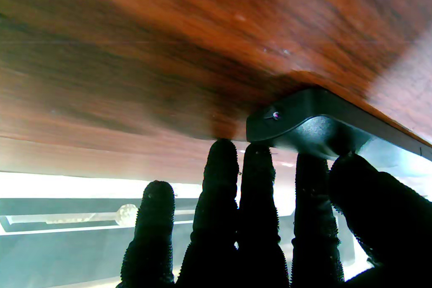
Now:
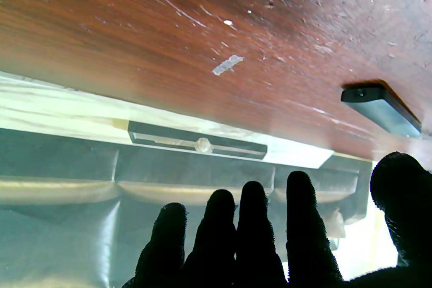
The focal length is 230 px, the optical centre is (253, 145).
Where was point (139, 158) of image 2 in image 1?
[19, 253]
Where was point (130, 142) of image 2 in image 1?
[1, 231]
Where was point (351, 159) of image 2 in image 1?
hidden
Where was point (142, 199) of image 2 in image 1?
out of view
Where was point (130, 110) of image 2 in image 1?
[1, 182]
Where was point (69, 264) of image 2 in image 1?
out of view
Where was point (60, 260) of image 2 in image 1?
out of view
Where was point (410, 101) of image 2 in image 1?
[415, 114]
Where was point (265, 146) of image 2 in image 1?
hidden
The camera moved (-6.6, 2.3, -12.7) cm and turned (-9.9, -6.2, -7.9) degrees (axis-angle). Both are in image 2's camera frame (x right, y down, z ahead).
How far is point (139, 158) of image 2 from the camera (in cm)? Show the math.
In image 1: (19, 253)
Lens distortion: too large to triangulate
Estimated depth ≈ 51.2 cm
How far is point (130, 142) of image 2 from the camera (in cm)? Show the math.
In image 1: (1, 231)
Lens distortion: too large to triangulate
Estimated depth ≈ 50.0 cm
